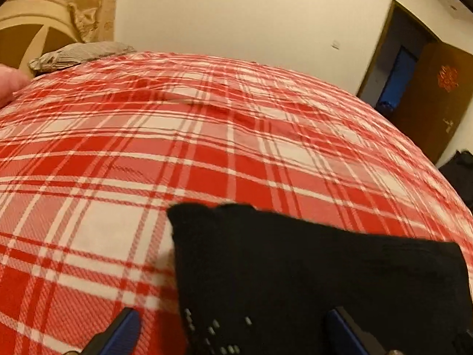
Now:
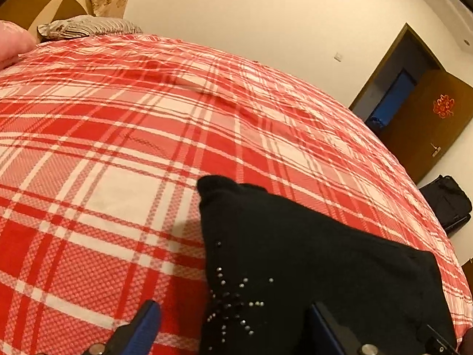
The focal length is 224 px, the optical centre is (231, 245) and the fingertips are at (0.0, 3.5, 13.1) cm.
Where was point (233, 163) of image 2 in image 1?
[224, 175]
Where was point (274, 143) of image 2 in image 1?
[274, 145]
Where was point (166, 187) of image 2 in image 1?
[149, 216]
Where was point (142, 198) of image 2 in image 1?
[124, 231]
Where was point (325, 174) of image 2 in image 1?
[333, 169]
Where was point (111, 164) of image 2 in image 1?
[94, 199]
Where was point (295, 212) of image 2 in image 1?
[281, 232]
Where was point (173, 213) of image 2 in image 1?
[157, 243]
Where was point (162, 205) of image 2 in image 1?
[144, 236]
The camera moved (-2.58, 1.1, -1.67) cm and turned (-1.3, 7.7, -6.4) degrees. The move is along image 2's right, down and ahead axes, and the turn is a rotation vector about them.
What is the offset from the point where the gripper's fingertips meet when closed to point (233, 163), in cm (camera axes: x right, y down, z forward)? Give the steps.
Match in image 1: (224, 175)
Lens distortion: small
Without the rotation = (224, 175) rotated by (1.3, -7.7, 6.4) degrees = (202, 167)
Disparity in x = 202 - 233 = -31 px
Pixels from centre = 202 - 231 = -29 px
Depth = (focal length * move right - pixels from centre * move ahead) / disparity = (224 * (-2.58) - (-29) * (-1.67)) / (-31) = (-577.92 - 48.43) / (-31) = -626.35 / (-31) = 20.2 cm
Right of the camera: about 0.1 cm
Down from the camera: about -7.8 cm
From the fingertips = (right, down, depth) - fingertips = (0.1, -7.8, 20.2) - (0.0, 3.5, 13.1) = (0.1, -11.3, 7.1) cm
Between the fingers? no
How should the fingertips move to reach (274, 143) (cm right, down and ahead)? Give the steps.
Match in image 1: (274, 145)
Lens distortion: large, but it mostly cancels out here
Without the rotation = (274, 145) rotated by (1.3, -7.7, 6.4) degrees = (255, 145)
Disparity in x = 255 - 274 = -19 px
Pixels from centre = 255 - 231 = 24 px
Depth = (focal length * move right - pixels from centre * move ahead) / disparity = (224 * (-2.58) - 24 * (-1.67)) / (-19) = (-577.92 - (-40.08)) / (-19) = -537.84 / (-19) = 28.3 cm
Right of the camera: about 5.9 cm
Down from the camera: about -14.2 cm
From the fingertips = (right, down, depth) - fingertips = (5.9, -14.2, 28.3) - (0.0, 3.5, 13.1) = (5.9, -17.7, 15.2) cm
Between the fingers? no
